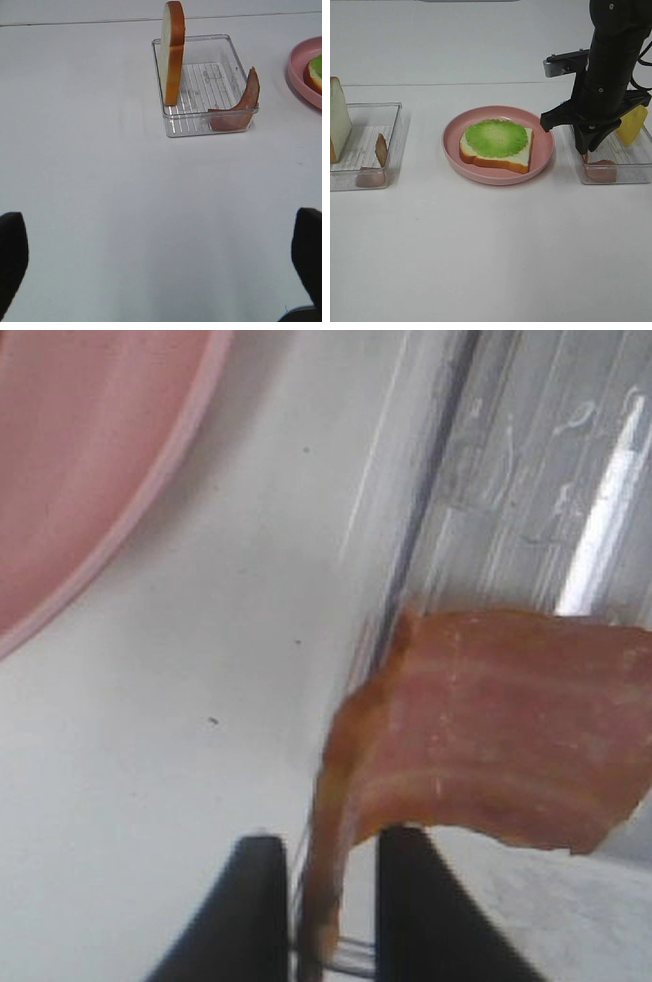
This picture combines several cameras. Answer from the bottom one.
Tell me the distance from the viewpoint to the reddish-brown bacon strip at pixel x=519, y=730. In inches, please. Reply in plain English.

Relative to the camera, the reddish-brown bacon strip at pixel x=519, y=730 sits at a depth of 8.4 inches.

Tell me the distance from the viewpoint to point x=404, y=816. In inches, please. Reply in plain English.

In camera coordinates, point x=404, y=816 has a depth of 8.3 inches.

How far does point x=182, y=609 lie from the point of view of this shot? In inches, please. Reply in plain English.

The z-distance from the camera to point x=182, y=609 is 9.1 inches.

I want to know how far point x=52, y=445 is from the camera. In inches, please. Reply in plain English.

Point x=52, y=445 sits 8.4 inches from the camera.

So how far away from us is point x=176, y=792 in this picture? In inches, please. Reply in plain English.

Measured from the camera, point x=176, y=792 is 9.4 inches away.

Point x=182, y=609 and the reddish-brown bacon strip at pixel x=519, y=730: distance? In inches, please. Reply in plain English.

The Euclidean distance from point x=182, y=609 to the reddish-brown bacon strip at pixel x=519, y=730 measures 2.8 inches.

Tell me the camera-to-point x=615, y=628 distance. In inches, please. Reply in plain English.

Point x=615, y=628 has a depth from the camera of 8.8 inches.

